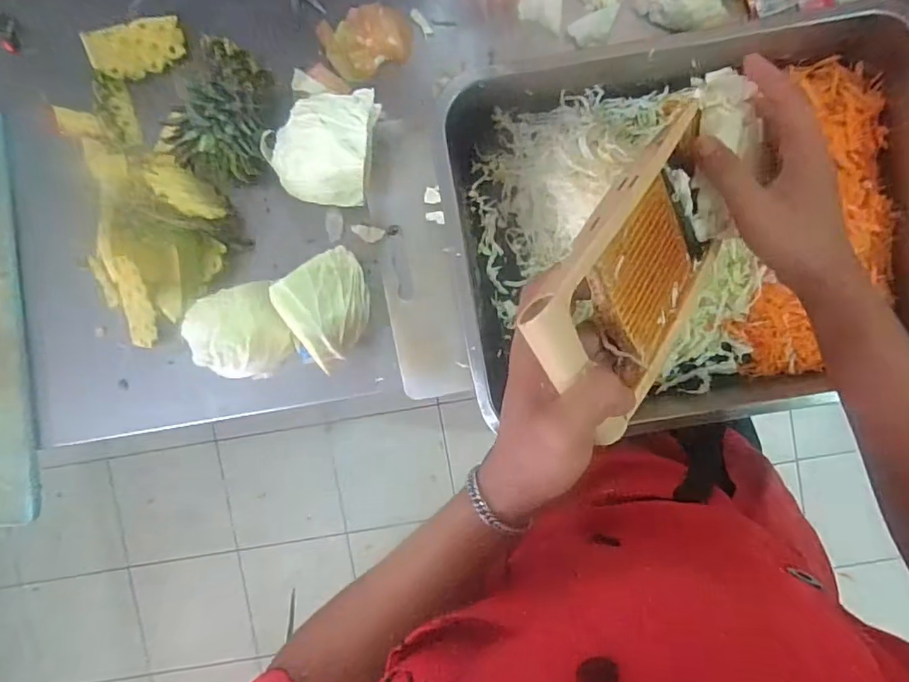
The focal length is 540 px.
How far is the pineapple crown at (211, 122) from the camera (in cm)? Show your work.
Edge pixels: (253, 56), (200, 178)
Physical size ≈ 12.9 cm
Apparent size = sqrt((253 - 200)^2 + (178 - 56)^2) = 133 px
Depth = focal length * physical size / apparent size = 540 * 12.9 / 133 = 52.4 cm
